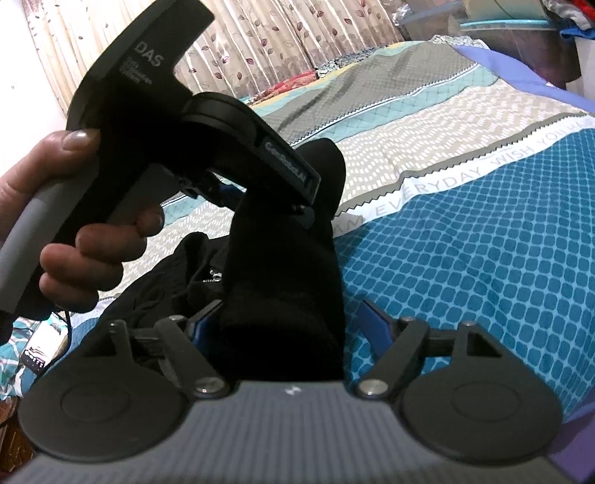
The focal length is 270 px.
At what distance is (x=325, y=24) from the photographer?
3.453 ft

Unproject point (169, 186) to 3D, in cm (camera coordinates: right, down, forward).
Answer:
(-6.9, -3.0, 14.4)

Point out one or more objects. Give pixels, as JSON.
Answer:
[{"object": "phone", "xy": [35, 354]}, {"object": "pants", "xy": [286, 279]}]

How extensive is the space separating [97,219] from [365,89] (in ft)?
2.175

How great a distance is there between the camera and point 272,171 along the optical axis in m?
0.134

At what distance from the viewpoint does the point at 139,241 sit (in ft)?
0.434

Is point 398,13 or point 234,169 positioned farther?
point 398,13

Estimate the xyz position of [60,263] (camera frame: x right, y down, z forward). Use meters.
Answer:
(-0.104, 0.010, 0.094)

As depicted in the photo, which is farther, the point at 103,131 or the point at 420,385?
the point at 103,131

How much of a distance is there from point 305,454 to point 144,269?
1.786 ft

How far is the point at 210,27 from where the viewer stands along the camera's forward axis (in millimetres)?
1059

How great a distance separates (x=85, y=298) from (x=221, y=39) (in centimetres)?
145.3

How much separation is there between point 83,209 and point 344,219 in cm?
25.8

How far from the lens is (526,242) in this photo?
0.158 m

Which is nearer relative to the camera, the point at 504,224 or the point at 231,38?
the point at 504,224

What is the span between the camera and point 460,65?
0.480 metres

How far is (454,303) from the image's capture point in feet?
0.534

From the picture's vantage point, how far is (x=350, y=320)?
19.6 cm
